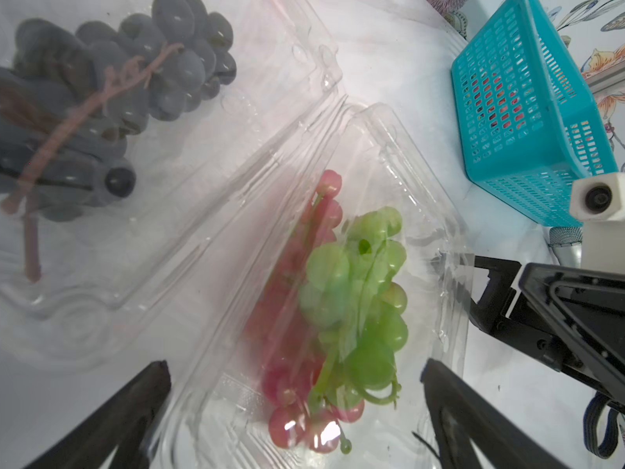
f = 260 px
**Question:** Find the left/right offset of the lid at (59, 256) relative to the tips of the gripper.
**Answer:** 10.3 cm to the left

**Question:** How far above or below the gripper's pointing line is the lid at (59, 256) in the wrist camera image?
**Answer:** 2.7 cm up

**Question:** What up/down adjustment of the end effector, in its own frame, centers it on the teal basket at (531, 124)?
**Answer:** 5.5 cm up

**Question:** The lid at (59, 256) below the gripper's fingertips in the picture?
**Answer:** no

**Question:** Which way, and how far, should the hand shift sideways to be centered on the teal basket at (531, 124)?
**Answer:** 25.1 cm to the right

